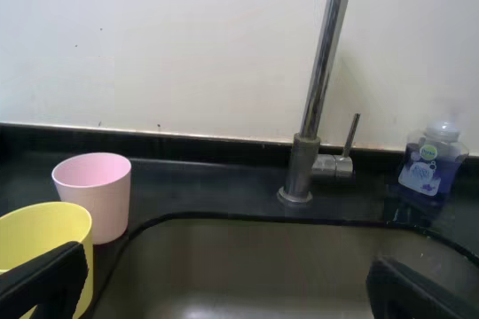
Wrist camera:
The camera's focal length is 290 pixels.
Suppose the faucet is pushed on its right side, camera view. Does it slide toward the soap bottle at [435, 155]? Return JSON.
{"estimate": "no"}
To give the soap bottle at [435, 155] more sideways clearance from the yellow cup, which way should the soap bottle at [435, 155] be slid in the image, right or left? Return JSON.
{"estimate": "right"}
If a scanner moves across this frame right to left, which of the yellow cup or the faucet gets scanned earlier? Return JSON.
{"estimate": "the faucet"}
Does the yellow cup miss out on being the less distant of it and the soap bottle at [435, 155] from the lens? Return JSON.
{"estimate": "no"}
